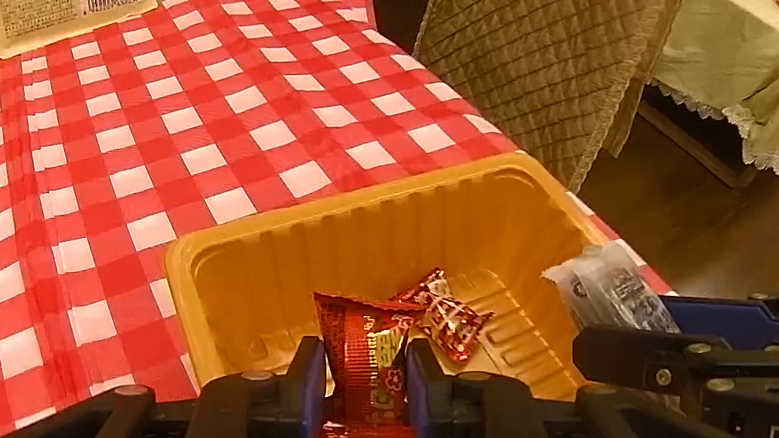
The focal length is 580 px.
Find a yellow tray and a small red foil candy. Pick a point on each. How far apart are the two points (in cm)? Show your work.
Yellow tray: pixel (496, 221), depth: about 34.0 cm
Small red foil candy: pixel (449, 322), depth: about 30.8 cm
Difference in the image plane: about 6.3 cm
Depth difference = 34.0 - 30.8 = 3.2 cm
Total distance = sqrt(difference in the image plane^2 + depth difference^2) = sqrt(6.3^2 + 3.2^2) = 7.1 cm
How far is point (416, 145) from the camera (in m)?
0.445
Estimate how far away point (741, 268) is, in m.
1.458
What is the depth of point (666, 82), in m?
1.755
